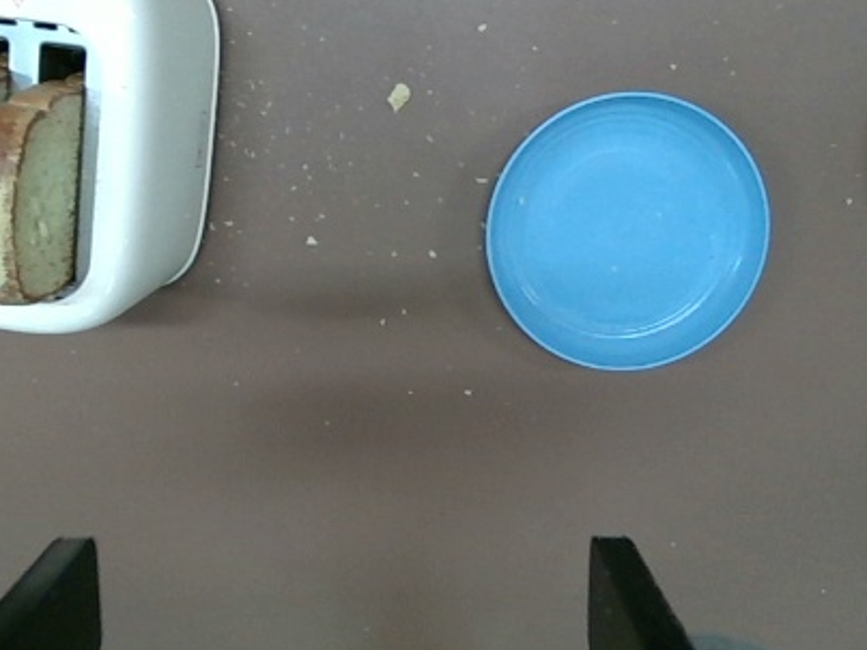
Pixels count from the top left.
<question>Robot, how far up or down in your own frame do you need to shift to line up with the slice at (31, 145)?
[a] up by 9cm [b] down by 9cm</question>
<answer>a</answer>
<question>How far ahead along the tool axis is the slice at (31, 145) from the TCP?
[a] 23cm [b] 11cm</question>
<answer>a</answer>
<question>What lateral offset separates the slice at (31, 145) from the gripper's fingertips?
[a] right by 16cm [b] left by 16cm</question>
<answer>b</answer>
